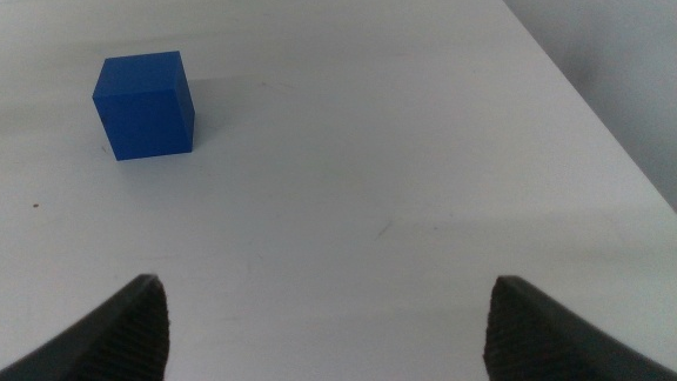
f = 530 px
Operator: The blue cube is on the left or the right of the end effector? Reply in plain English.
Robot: Left, I think.
